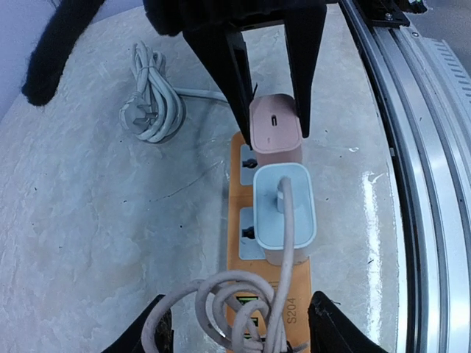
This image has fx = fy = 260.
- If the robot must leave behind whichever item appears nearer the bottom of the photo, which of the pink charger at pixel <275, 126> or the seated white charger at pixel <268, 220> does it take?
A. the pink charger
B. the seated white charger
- A
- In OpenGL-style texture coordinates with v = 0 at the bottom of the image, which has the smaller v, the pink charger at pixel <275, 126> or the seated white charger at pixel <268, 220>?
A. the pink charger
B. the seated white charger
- B
